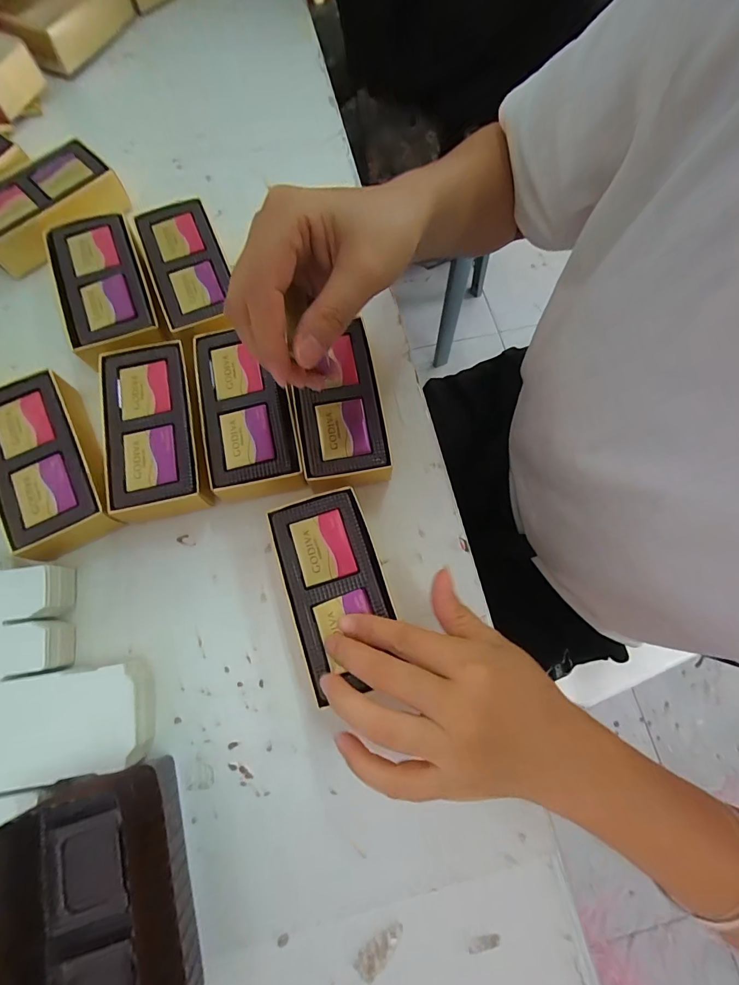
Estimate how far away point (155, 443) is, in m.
0.265
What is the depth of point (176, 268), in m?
0.303
